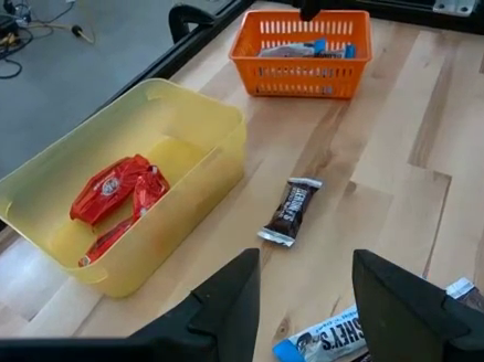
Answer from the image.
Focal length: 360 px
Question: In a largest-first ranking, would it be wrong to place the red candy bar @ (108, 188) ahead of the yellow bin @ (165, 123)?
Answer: yes

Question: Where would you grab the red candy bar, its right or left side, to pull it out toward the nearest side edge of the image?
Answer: left

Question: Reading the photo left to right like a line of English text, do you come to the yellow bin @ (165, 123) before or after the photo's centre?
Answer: before

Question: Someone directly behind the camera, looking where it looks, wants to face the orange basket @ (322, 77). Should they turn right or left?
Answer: right

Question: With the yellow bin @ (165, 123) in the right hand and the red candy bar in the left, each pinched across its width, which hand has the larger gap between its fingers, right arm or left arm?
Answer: right arm

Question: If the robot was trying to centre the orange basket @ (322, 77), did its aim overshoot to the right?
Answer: no

